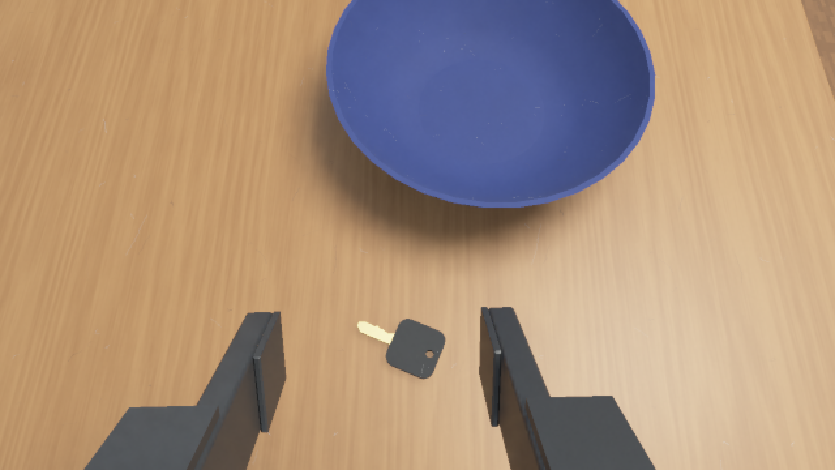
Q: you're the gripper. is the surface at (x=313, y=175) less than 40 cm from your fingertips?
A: yes
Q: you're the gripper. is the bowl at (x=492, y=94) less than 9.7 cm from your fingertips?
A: no
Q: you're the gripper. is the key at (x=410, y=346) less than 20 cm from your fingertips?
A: yes
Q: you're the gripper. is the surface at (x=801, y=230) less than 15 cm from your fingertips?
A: no
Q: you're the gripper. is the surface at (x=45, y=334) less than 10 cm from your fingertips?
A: no
